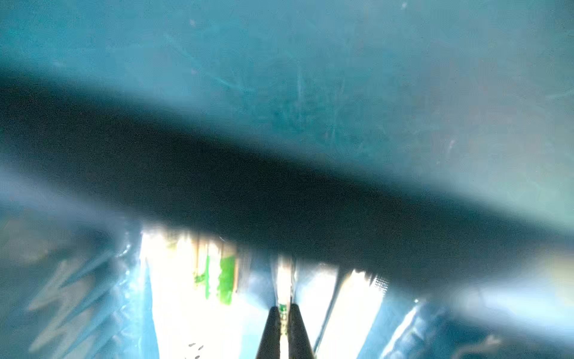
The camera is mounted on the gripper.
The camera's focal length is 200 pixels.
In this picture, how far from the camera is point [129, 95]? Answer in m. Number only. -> 0.072
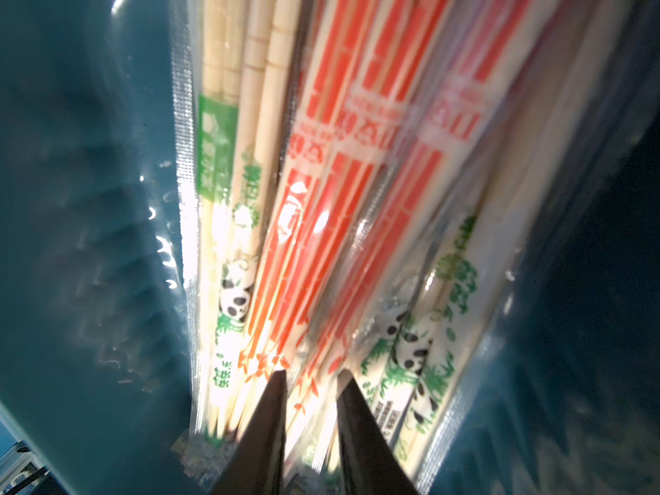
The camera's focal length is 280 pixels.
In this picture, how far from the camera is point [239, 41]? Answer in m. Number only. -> 0.056
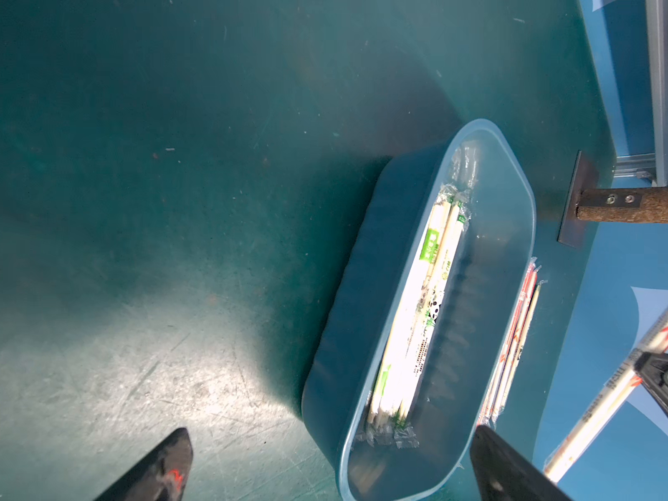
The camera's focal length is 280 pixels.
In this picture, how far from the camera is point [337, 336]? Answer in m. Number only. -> 0.181
